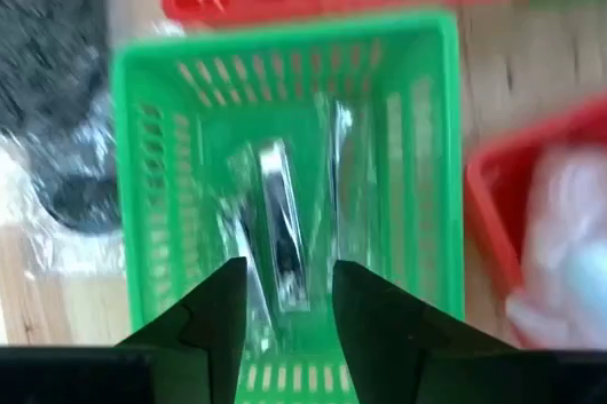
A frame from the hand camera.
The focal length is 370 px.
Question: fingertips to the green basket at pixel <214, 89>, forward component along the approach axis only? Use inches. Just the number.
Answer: 2.6

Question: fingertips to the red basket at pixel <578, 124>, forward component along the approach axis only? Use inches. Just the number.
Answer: 1.4

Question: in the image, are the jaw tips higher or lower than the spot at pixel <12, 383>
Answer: Higher

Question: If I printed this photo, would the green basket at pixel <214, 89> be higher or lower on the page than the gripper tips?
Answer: Higher

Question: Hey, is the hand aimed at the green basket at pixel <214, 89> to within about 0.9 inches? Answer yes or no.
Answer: No

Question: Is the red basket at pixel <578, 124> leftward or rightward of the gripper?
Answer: right

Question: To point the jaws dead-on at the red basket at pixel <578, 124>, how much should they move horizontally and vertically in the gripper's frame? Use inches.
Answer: right by 4.1, then up by 1.5

